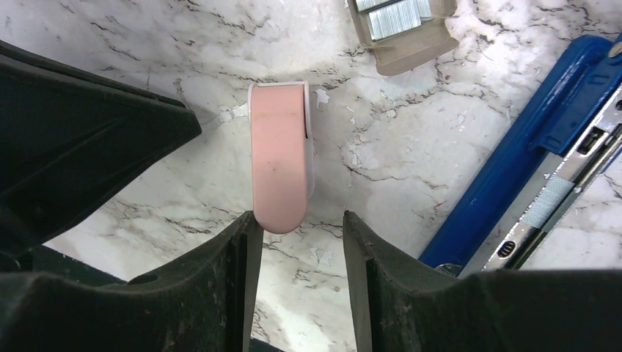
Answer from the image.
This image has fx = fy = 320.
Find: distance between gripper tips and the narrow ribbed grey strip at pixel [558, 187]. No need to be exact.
I estimate 0.11 m.

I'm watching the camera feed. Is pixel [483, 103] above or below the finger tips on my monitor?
In the picture, pixel [483, 103] is above the finger tips.

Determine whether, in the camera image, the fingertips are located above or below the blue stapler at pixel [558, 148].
The fingertips appear below the blue stapler at pixel [558, 148] in the camera image.

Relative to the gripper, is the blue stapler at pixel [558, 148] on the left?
no

